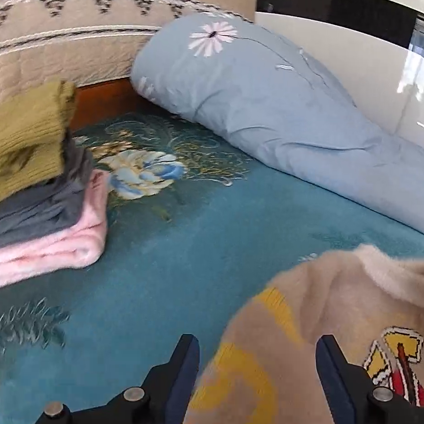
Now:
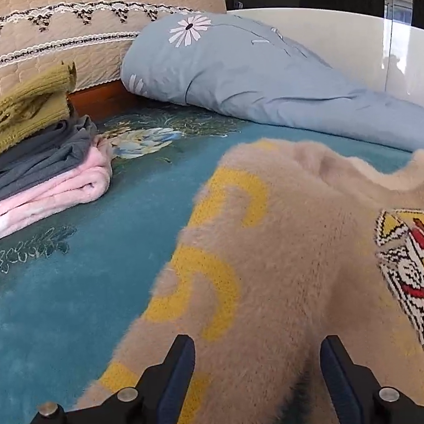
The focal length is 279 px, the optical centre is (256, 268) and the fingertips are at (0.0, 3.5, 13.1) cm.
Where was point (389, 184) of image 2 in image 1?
[390, 287]
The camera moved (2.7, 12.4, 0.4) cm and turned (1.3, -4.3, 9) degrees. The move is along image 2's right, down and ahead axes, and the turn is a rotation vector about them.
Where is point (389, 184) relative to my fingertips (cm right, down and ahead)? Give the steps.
Match in image 1: (390, 287)
Lens distortion: too large to triangulate
Depth ≈ 29.8 cm
Right of the camera ≈ 16.0 cm
Down from the camera ≈ -10.1 cm
From the fingertips = (right, down, depth) - fingertips = (16.0, -10.1, 29.8) - (0.0, 3.5, 13.1) = (16.0, -13.6, 16.7) cm
Between the fingers? no
